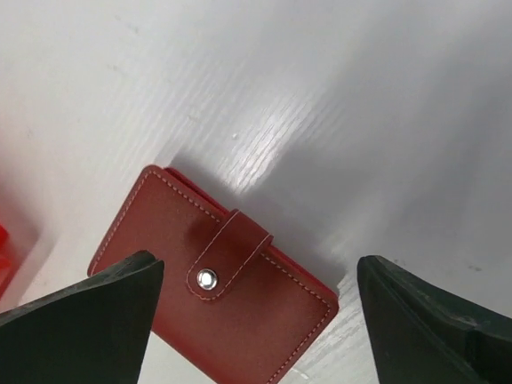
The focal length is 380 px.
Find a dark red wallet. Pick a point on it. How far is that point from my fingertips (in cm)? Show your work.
Where the fingertips would meet: pixel (258, 259), depth ≈ 14.9 cm
Dark red wallet: pixel (247, 308), depth ≈ 17.1 cm
Forward = object depth − fingertip depth = 17.1 − 14.9 = 2.2 cm
Right of the fingertips ≈ -0.5 cm
Down from the fingertips ≈ 2.5 cm
Straight-line distance = √(forward² + right² + down²) = √(2.2² + (-0.5)² + 2.5²) = 3.4 cm
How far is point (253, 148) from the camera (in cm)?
17.4
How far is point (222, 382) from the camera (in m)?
0.183
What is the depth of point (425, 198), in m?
0.160
